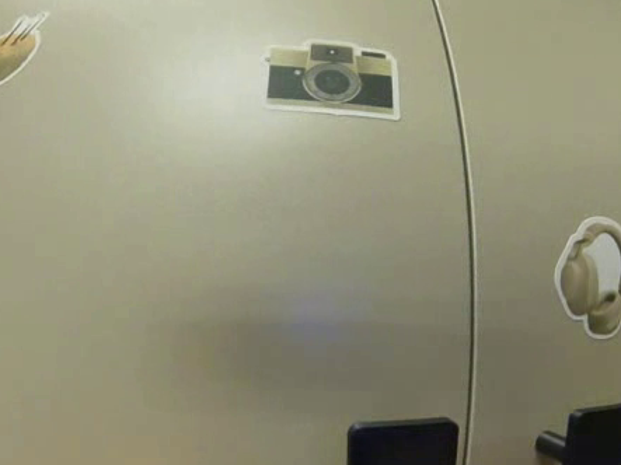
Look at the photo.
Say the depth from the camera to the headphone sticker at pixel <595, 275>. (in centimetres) Roughly 14.5 cm.
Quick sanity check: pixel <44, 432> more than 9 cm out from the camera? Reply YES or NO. YES
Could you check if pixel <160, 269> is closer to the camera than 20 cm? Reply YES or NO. YES
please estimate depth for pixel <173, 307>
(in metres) I'd say 0.127 m.
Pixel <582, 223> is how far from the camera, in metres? 0.149 m, roughly.
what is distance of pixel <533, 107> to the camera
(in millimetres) Estimated at 158 mm.
